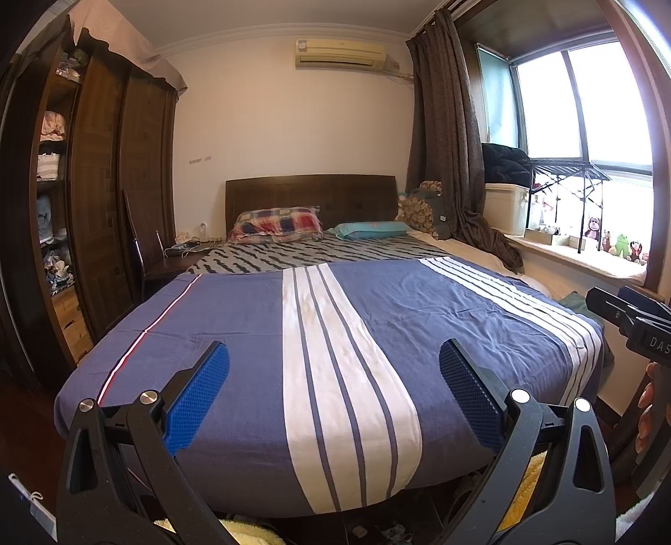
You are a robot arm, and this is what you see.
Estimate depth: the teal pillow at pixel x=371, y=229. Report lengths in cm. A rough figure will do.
183 cm
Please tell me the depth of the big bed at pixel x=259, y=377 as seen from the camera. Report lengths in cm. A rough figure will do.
42 cm
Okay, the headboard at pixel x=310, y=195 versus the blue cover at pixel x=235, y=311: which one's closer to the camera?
the blue cover
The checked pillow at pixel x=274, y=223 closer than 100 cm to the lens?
no
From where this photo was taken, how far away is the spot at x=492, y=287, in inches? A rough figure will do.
33 in
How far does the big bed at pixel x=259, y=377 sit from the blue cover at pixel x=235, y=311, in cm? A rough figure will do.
33 cm
